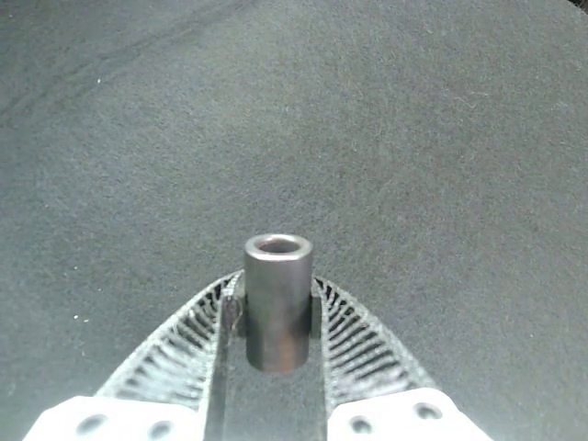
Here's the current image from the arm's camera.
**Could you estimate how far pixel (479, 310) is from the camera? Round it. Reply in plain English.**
In this image, the depth of pixel (479, 310) is roughly 20cm.

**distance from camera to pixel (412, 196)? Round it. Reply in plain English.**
The camera sees pixel (412, 196) at a depth of 22cm.

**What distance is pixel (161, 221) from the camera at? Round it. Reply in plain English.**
The depth of pixel (161, 221) is 19cm.

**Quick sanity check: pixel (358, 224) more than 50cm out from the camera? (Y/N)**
N

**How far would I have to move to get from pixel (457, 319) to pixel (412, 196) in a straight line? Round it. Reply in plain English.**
The direct distance between pixel (457, 319) and pixel (412, 196) works out to 6cm.

